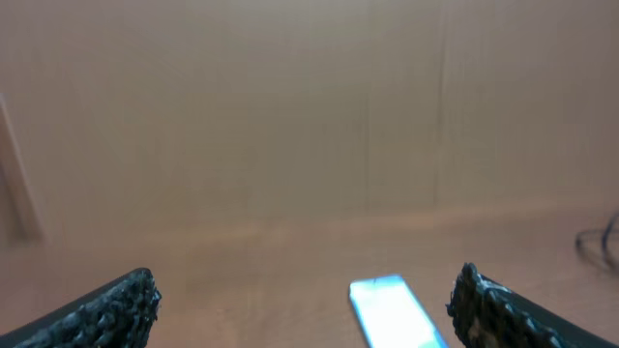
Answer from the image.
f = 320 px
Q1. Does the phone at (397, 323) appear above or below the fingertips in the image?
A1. below

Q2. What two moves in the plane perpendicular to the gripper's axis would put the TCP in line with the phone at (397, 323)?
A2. right 9.8 centimeters, down 23.4 centimeters

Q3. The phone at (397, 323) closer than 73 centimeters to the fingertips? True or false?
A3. true

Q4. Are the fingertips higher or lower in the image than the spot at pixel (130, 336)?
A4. higher

